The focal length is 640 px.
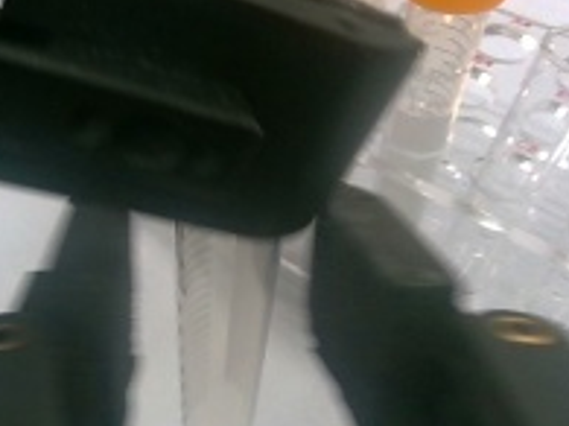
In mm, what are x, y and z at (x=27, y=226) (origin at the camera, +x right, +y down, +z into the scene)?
(-98, 5, 230)

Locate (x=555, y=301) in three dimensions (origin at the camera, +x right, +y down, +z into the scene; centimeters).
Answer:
(6.3, 2.1, 16.1)

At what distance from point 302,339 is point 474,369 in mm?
132

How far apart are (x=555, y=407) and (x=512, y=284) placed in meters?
0.10

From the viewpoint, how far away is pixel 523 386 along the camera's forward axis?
7.6 cm

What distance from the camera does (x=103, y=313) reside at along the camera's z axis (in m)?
0.08

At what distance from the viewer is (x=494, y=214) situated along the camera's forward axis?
0.522 ft

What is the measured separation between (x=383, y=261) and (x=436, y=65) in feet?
0.22

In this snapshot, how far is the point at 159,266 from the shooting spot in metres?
0.22

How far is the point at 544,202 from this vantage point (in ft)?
0.53

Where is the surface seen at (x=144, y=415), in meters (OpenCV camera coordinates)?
(-0.043, 0.062, 0.186)

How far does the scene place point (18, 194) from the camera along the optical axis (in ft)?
0.79

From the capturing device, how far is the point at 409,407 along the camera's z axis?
0.09 m

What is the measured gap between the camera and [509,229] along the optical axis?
0.16 metres

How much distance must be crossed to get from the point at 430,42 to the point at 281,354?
0.353 feet

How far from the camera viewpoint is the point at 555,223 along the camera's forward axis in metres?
0.16
